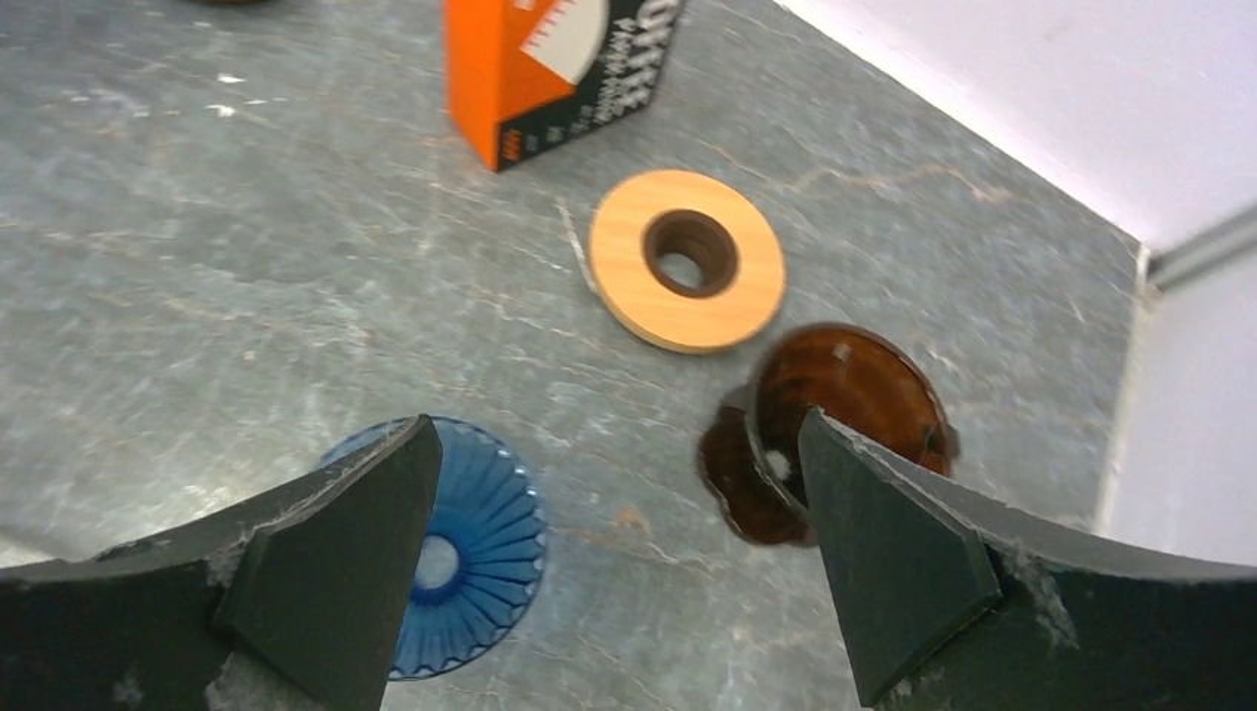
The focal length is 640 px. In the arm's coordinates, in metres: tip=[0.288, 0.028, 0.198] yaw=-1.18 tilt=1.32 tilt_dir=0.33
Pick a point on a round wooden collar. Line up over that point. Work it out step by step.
Round wooden collar: pixel (669, 214)
Where the gripper would land: (550, 517)
Error right in the picture ≈ 0.068 m
Error up in the picture ≈ 0.192 m
Picture right, in the arm's axes = (cos(yaw), sin(yaw)) = (cos(-1.18), sin(-1.18)) = (0.381, -0.925)
Picture up, in the arm's axes = (-sin(yaw), cos(yaw)) = (0.925, 0.381)
Move = error right × picture right + error up × picture up = 0.068 × (0.381, -0.925) + 0.192 × (0.925, 0.381) = (0.204, 0.010) m
Target = tip + move = (0.288, 0.028) + (0.204, 0.010) = (0.492, 0.038) m
Length of the move = √(0.204² + 0.010²) = 0.204 m
Lined up to begin with (within 0.02 m)? 0.204 ≥ 0.02, so no
